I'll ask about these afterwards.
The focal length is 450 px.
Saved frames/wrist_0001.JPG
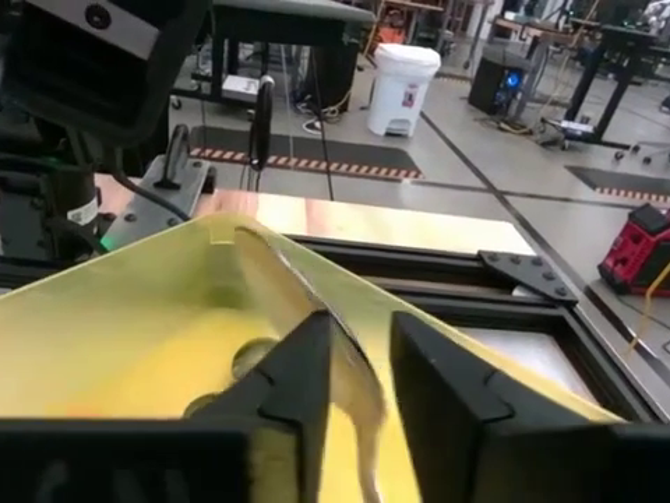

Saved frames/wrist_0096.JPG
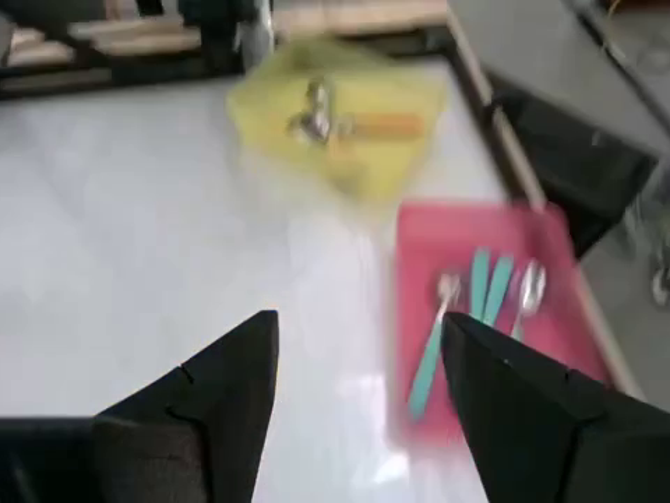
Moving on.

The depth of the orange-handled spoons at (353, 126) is 68 cm.
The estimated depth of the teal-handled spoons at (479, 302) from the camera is 53 cm.
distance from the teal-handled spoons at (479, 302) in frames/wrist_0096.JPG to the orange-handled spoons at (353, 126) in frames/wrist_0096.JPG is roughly 32 cm
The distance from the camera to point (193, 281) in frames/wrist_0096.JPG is 54 cm.
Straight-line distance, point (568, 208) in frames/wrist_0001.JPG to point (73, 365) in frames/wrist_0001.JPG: 306 cm.
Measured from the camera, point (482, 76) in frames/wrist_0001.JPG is 443 cm away.
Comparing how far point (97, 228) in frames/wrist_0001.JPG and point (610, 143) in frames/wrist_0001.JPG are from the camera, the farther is point (610, 143) in frames/wrist_0001.JPG.
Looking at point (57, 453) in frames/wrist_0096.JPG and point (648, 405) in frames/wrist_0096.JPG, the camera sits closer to point (57, 453) in frames/wrist_0096.JPG.
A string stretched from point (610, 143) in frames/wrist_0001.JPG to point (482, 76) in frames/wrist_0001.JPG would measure 131 cm.
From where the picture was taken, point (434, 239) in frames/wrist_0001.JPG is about 42 cm away.
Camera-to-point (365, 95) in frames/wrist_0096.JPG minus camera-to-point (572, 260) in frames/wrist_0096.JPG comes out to 19 cm.
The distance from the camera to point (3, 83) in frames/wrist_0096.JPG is 70 cm.
